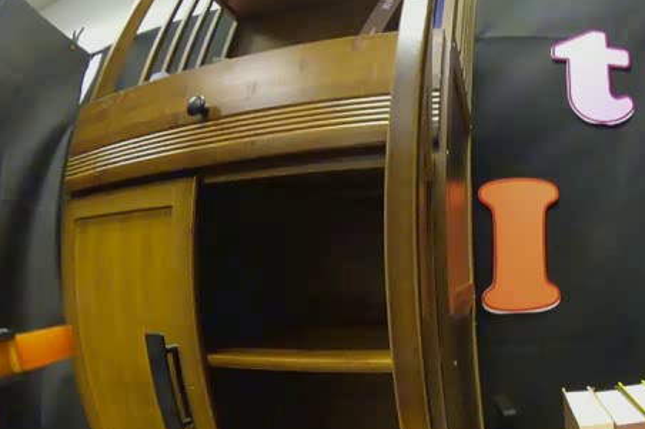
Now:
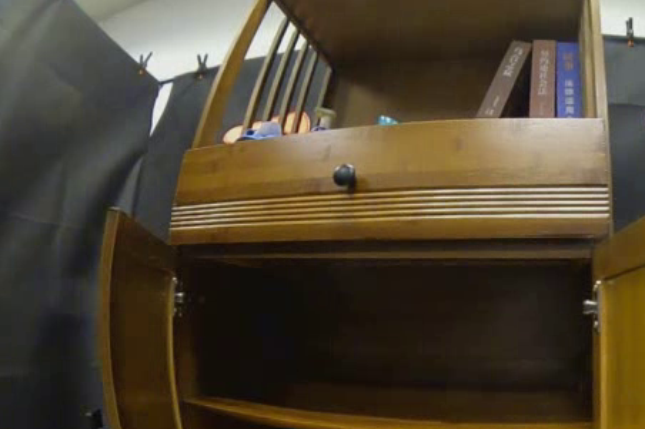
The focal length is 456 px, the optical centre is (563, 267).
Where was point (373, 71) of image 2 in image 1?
[276, 21]
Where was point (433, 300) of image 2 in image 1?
[323, 239]
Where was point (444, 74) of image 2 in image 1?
[338, 16]
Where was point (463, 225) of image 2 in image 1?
[293, 141]
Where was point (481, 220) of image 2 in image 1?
[310, 134]
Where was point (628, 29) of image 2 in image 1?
out of view
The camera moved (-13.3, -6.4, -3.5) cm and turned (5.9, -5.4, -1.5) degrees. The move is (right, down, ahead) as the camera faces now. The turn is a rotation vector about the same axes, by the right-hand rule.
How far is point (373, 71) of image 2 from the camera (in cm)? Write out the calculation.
Match in image 1: (276, 21)
Lens distortion: too large to triangulate
Depth ≈ 93.6 cm
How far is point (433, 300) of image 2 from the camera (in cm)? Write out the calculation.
Match in image 1: (323, 239)
Lens distortion: too large to triangulate
Depth ≈ 90.7 cm
